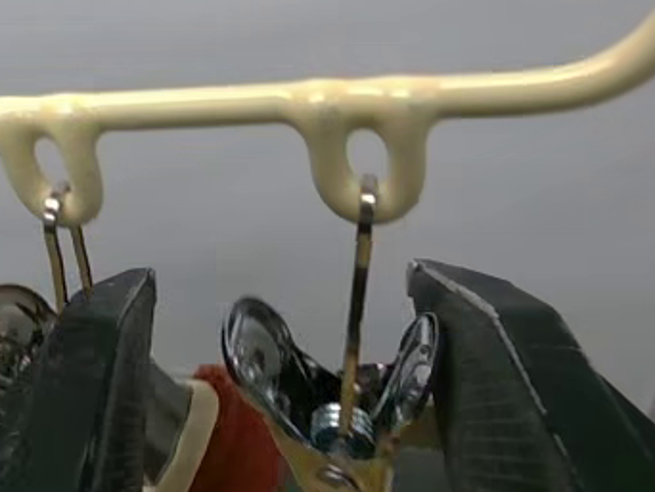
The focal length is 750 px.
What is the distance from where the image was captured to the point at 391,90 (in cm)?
10.3

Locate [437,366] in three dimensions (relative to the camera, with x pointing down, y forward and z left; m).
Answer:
(0.015, 0.097, -0.013)

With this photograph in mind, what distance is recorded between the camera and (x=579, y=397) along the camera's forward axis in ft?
0.239

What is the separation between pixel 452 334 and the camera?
93 mm

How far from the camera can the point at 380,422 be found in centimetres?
11.1

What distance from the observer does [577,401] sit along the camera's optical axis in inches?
2.84

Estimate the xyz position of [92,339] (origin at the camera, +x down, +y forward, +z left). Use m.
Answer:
(0.010, 0.076, 0.024)

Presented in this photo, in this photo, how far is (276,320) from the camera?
12.0 cm

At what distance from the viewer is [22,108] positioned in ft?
0.365

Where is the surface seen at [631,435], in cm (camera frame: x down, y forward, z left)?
(1.6, 7.0, -2.6)

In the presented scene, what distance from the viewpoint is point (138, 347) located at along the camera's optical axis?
0.086m

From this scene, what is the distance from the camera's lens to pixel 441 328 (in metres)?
0.095
